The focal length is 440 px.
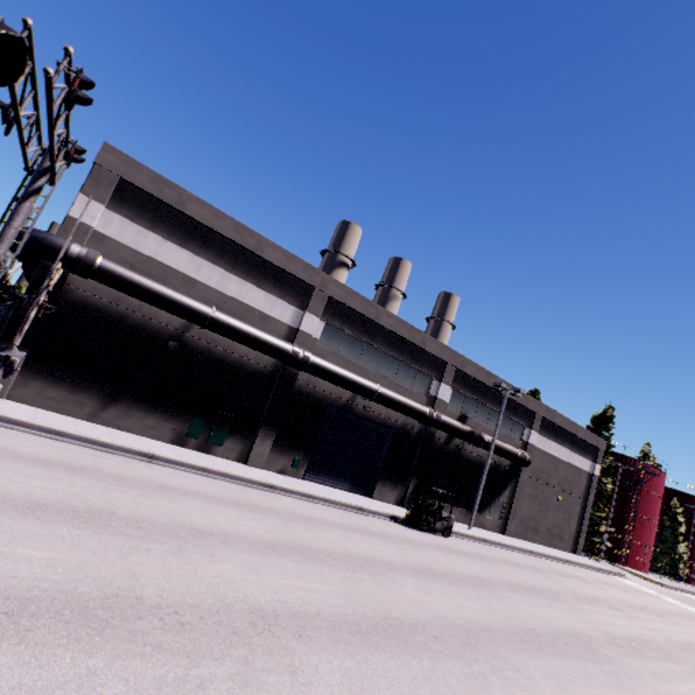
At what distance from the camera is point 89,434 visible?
1579 cm

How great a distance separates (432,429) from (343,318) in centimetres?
983

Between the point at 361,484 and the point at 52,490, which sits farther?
the point at 361,484

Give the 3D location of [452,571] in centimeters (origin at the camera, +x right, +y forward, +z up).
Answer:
(367, 1485, -778)

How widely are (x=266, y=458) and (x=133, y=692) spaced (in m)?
18.6

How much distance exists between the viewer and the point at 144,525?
921 cm

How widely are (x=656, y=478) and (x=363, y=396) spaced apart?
46.9 metres

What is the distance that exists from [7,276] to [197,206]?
27.3ft

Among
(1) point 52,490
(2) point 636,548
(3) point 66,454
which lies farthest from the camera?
(2) point 636,548

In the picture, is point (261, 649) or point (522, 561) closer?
point (261, 649)

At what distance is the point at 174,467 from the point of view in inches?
641

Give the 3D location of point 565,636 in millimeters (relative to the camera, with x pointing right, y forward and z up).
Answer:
(5911, 11384, -7825)

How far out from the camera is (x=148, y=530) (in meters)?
8.96

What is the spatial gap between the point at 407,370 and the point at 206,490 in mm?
16294

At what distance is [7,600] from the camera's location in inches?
203

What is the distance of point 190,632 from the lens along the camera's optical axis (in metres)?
5.70

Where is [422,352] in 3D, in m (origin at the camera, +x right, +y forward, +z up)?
(5.00, 28.50, -0.40)

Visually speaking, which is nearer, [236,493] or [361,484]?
[236,493]

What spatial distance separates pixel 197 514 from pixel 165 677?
6980mm

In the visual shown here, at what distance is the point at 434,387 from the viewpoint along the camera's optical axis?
29119 mm

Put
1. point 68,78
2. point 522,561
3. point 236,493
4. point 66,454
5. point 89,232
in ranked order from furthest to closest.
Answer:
point 522,561
point 89,232
point 236,493
point 66,454
point 68,78

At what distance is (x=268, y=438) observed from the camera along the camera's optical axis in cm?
2260

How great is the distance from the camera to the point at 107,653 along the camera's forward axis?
4781 mm
